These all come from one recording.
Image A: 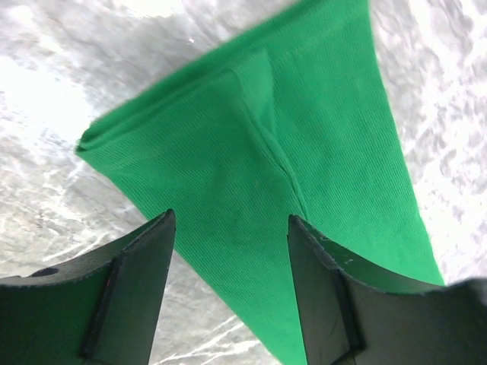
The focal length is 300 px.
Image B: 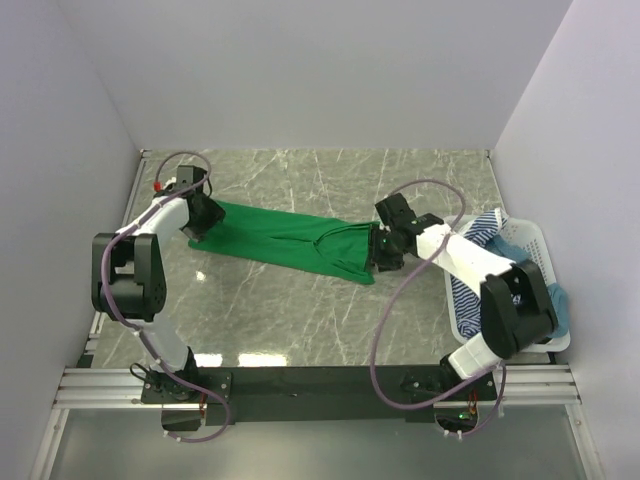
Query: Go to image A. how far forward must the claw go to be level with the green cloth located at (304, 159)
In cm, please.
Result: Projected onto the approach axis, the distance from the fingertips to the green cloth located at (304, 159) comes to 6 cm.
